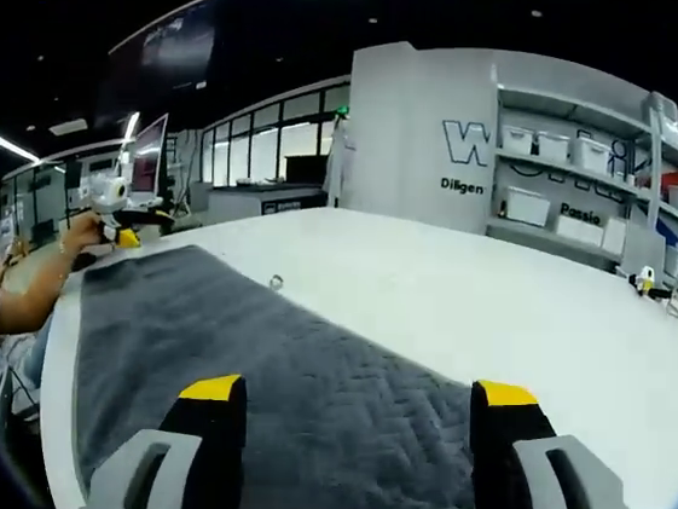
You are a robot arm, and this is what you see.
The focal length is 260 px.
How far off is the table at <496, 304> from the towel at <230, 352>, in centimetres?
approx 39.5 centimetres
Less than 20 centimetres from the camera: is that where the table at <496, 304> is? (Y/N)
N.
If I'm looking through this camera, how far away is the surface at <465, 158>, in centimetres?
The surface at <465, 158> sits about 225.0 centimetres away.
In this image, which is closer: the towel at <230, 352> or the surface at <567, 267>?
The towel at <230, 352> sits closer.
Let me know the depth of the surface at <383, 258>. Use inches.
The surface at <383, 258> sits about 22.2 inches away.
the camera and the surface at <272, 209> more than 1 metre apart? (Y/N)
Y.
